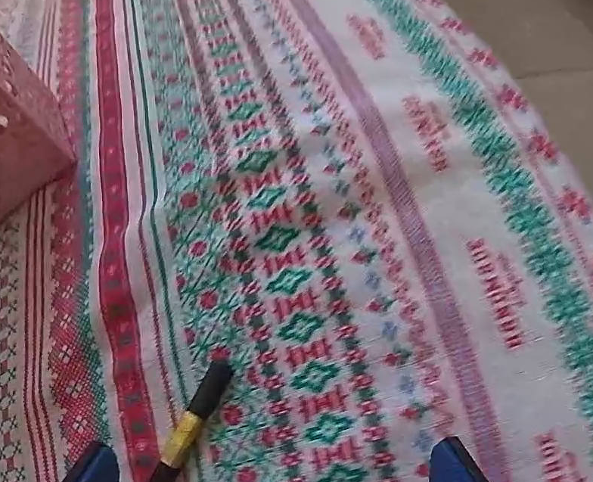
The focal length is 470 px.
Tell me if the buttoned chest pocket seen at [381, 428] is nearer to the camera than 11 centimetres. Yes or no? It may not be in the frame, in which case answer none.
none
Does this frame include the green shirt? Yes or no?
no
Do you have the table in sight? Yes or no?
yes
